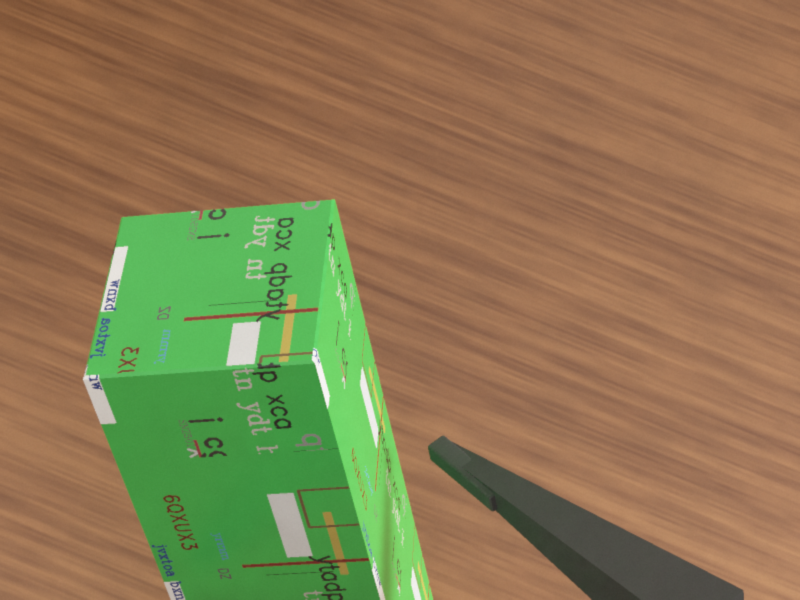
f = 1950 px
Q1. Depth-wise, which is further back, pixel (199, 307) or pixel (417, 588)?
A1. Checking pixel (199, 307) against pixel (417, 588), the farther from the camera turns out to be pixel (417, 588).

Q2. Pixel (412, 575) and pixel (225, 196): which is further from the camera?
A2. Checking pixel (412, 575) against pixel (225, 196), the farther from the camera turns out to be pixel (225, 196).

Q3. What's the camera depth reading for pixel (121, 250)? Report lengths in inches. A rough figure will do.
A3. From where the picture was taken, pixel (121, 250) is about 23 inches away.

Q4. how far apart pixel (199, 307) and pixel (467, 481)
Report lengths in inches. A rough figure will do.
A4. The actual distance between pixel (199, 307) and pixel (467, 481) is close to 5 inches.

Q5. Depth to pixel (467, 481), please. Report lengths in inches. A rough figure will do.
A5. Pixel (467, 481) has a depth from the camera of 25 inches.

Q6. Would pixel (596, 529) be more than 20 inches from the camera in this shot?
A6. Yes.

